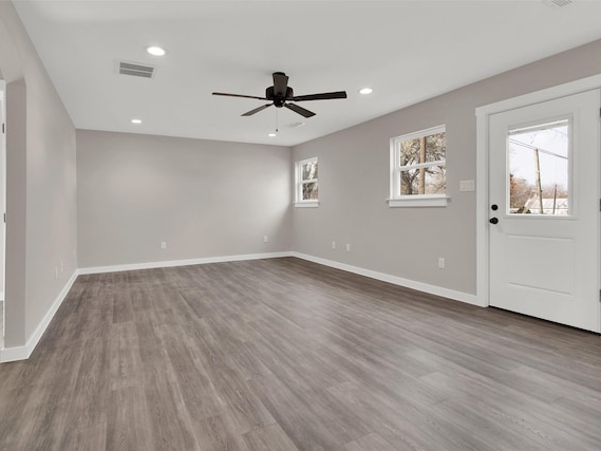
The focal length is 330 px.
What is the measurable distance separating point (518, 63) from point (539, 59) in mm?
166

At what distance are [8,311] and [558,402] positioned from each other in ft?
11.9

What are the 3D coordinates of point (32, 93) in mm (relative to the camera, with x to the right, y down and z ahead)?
(-2157, -1061, 2573)

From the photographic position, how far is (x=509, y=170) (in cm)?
353

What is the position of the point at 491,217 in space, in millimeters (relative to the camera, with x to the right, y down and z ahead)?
(2097, -93, 3694)

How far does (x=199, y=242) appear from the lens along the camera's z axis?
21.8 ft

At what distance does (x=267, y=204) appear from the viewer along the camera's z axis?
737 cm

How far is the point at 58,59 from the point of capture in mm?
2986

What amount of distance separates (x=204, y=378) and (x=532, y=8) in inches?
136

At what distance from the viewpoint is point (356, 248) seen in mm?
5638

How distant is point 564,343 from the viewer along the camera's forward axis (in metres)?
2.75

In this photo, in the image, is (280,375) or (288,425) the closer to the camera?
(288,425)

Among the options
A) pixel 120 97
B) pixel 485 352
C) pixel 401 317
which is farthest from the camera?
pixel 120 97

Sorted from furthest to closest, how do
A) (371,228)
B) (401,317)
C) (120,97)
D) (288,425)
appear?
(371,228), (120,97), (401,317), (288,425)

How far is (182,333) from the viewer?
2.93 metres

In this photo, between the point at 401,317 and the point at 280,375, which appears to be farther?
the point at 401,317

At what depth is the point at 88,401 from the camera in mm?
1859

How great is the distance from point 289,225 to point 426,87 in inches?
175

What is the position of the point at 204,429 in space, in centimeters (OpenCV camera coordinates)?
(-48, 102, 164)

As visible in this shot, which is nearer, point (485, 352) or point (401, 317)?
point (485, 352)

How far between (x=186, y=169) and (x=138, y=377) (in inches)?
196

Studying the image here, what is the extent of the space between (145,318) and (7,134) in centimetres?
197

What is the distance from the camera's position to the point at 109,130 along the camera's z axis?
5.73 metres
